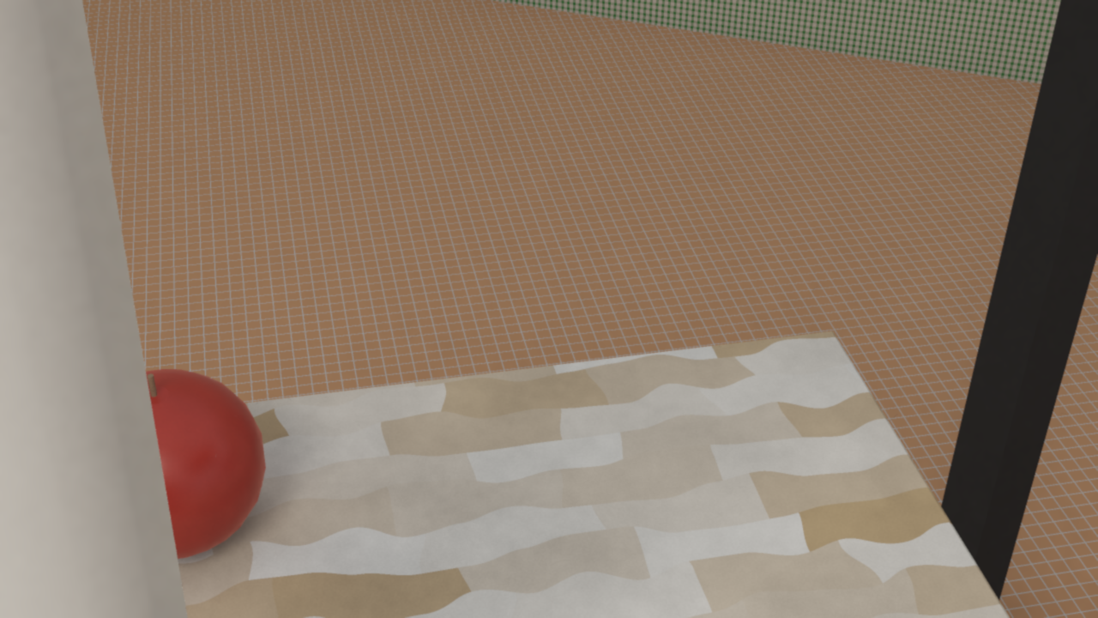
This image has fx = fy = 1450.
What's the camera's distance to point (901,353) (m)?
Answer:
approximately 1.99 meters
depth from camera for point (1027,286)
Answer in m.
Answer:
approximately 1.33 meters
I'd like to know which is nearer the camera: point (85,176) or point (221,421).
Answer:
point (85,176)
